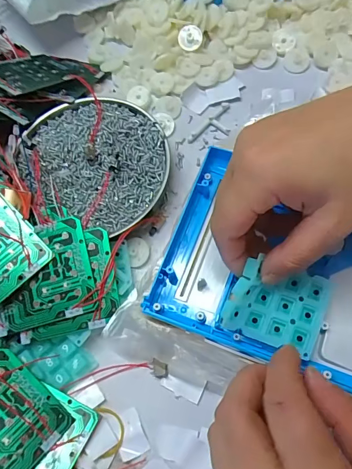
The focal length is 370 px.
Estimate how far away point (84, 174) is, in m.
0.303
